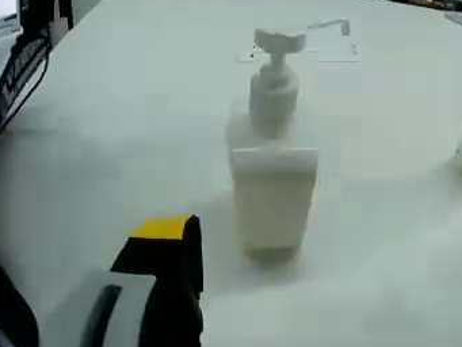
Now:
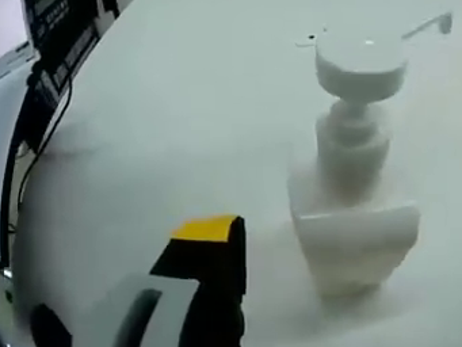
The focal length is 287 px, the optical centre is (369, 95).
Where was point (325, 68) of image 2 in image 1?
[259, 33]
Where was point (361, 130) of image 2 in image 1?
[280, 79]
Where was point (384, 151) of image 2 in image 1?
[295, 95]
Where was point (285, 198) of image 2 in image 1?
[221, 178]
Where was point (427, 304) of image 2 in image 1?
[343, 270]
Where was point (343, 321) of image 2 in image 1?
[268, 281]
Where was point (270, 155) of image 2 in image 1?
[211, 144]
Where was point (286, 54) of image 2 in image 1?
[230, 68]
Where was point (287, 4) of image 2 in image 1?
[234, 27]
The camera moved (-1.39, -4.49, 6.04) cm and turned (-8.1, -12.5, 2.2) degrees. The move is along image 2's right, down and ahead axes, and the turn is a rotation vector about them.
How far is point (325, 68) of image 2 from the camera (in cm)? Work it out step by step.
In image 1: (259, 33)
Lens distortion: too large to triangulate
Estimated depth: about 8.7 cm
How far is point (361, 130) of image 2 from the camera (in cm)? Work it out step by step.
In image 1: (280, 79)
Lens distortion: small
Corrected for the turn = (280, 79) rotated by (8.1, 12.5, -2.2) degrees = (343, 41)
Parallax in y = 41 - 130 = -89 px
Pixels from centre = 41 - 95 = -54 px
Depth = (focal length * move down - pixels from centre * move ahead) / parallax = (287 * (-4.49) - (-54) * 6.04) / (-89) = (-1288.63 - (-326.16)) / (-89) = -962.47 / (-89) = 10.8 cm
